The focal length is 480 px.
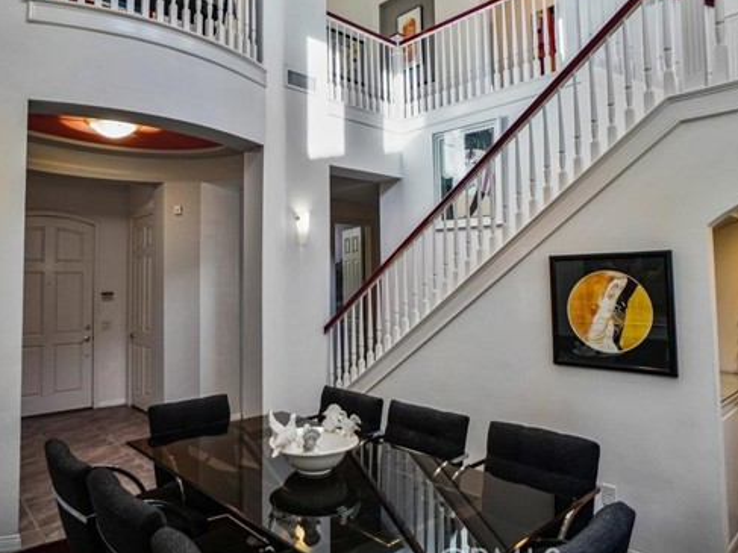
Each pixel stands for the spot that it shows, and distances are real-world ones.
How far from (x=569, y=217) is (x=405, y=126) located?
286cm

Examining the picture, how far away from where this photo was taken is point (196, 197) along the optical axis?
18.0 feet

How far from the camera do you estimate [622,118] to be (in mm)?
3010

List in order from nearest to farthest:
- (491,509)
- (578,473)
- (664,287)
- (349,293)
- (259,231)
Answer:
(491,509) → (578,473) → (664,287) → (259,231) → (349,293)

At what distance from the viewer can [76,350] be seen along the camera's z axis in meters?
5.78

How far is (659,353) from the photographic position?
2.74m

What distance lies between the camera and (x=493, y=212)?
339 cm

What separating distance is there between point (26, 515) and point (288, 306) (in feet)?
7.83

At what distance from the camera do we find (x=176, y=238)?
5410 mm

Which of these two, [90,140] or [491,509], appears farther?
[90,140]

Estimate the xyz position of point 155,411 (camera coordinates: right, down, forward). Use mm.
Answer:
(-1294, 812, 2871)

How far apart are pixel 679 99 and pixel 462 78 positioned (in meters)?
2.79

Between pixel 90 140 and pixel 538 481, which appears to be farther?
pixel 90 140

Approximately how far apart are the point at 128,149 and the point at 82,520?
4.21m

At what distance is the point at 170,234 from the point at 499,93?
3.84 meters

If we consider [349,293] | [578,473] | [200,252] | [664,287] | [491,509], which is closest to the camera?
[491,509]

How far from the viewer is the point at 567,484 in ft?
7.52

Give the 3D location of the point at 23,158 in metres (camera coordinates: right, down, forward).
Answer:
(-2.18, -0.75, 2.89)

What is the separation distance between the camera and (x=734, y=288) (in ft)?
11.3

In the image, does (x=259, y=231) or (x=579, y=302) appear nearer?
(x=579, y=302)

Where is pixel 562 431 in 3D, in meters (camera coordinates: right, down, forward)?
(1.18, 0.94, 3.10)

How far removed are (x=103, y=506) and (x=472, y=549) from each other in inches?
49.3

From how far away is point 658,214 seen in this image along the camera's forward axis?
277 centimetres
